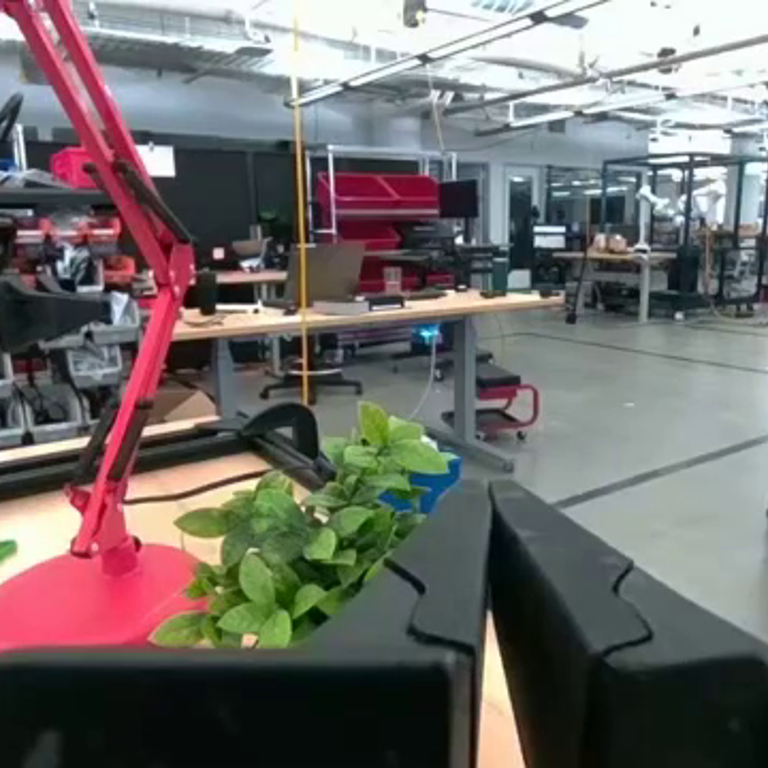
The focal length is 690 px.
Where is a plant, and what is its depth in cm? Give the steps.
Position in the image: (306, 551)
Edge pixels: (154, 632), (440, 454)
Size in pixels = sqrt((440 - 154)**2 + (632 - 454)**2) = 337 px
Real size ~ 14.9 cm
Depth = focal length * real size / size in pixels = 690 * 14.9 / 337 = 30.5 cm
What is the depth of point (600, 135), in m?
5.434
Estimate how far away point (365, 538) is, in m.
0.300
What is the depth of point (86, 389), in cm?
207.4
